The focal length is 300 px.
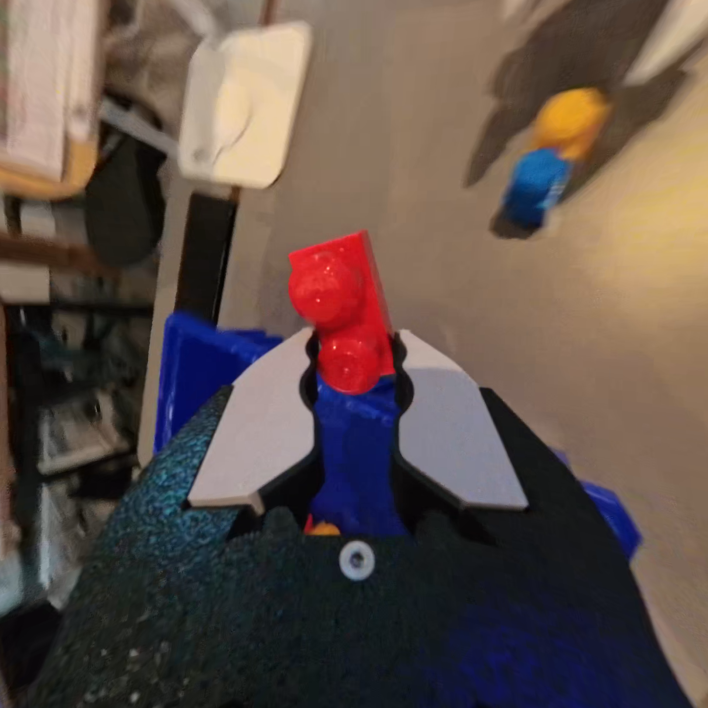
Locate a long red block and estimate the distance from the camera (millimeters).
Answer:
[341,306], 108 millimeters

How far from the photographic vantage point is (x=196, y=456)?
71mm

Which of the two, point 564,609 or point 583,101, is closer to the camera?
point 564,609

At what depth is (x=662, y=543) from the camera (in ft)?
0.698

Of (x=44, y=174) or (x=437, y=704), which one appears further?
(x=44, y=174)

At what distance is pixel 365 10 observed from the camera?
0.296 m

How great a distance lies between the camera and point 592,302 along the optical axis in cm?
22.3

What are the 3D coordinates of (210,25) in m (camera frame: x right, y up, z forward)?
(-0.173, 0.394, 0.357)

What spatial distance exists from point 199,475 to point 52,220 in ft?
12.983

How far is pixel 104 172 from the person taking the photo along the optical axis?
1.201 metres

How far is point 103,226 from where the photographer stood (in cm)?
122.5

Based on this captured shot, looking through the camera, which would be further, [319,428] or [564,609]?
[319,428]

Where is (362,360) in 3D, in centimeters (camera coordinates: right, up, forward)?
(0.3, -0.3, 11.5)

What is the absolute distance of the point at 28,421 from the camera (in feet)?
4.374

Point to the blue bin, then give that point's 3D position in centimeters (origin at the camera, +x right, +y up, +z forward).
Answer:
[199, 367], at (-19.2, -1.7, 36.9)

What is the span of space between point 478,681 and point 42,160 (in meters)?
0.434

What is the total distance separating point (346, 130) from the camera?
316 millimetres

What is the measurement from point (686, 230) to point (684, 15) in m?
0.128

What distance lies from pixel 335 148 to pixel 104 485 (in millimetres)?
2469
